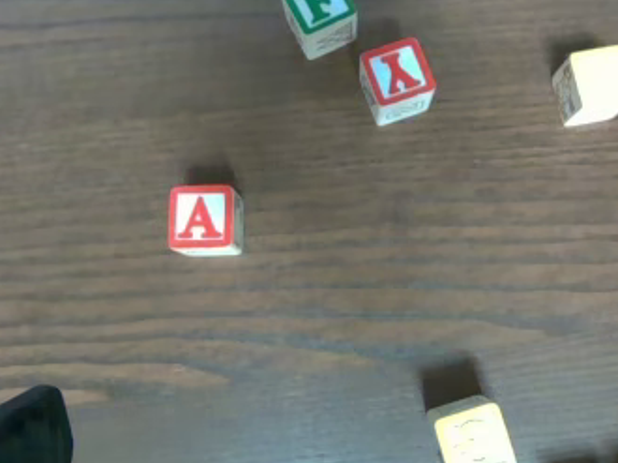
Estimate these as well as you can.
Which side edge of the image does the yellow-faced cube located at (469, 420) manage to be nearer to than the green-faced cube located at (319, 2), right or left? right
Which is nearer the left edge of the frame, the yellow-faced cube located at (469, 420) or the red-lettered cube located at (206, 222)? the red-lettered cube
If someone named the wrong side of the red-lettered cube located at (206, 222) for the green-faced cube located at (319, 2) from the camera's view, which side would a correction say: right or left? right
